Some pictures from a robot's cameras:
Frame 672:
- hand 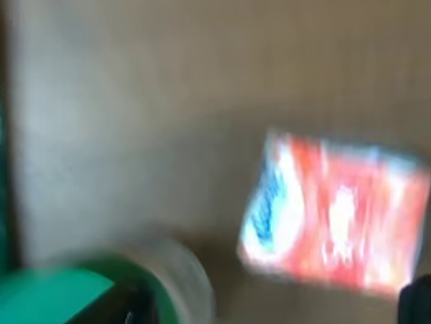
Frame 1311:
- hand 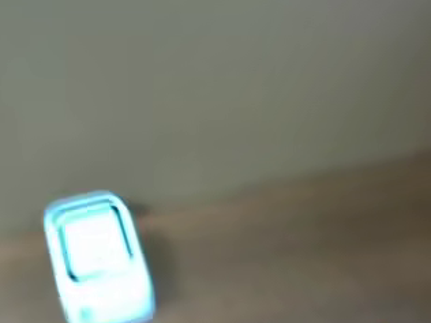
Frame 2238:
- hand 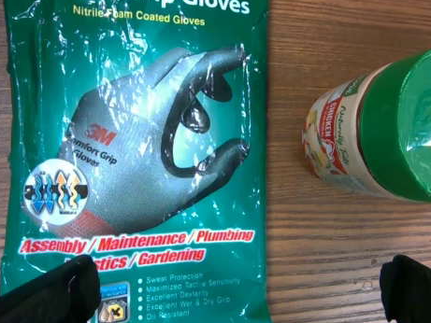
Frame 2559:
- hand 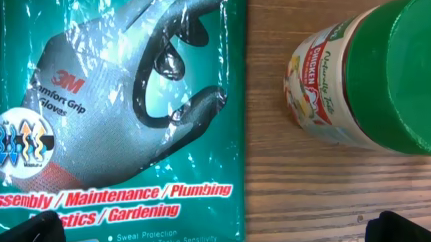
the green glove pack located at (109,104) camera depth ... 157 millimeters
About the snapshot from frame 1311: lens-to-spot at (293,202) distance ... 620 millimeters
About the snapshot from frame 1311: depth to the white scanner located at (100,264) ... 439 millimeters
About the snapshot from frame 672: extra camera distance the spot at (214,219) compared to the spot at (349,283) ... 38 millimeters
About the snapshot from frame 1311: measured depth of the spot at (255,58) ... 503 millimeters
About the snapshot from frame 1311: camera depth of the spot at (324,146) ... 639 millimeters
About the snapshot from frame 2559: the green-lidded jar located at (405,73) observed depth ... 114 millimeters
